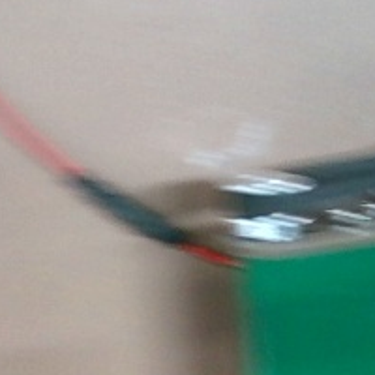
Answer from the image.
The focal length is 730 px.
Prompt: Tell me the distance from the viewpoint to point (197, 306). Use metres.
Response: Point (197, 306) sits about 0.345 metres away.

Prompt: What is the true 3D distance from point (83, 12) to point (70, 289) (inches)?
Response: Around 4.8 inches, point to point.

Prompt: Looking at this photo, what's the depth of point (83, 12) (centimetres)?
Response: 30.8 centimetres from the camera.

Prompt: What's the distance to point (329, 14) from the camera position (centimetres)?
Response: The camera is 33.5 centimetres from point (329, 14).

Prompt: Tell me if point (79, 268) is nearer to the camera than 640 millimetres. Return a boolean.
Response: True

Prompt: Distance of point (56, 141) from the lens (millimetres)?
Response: I'd say 314 millimetres.

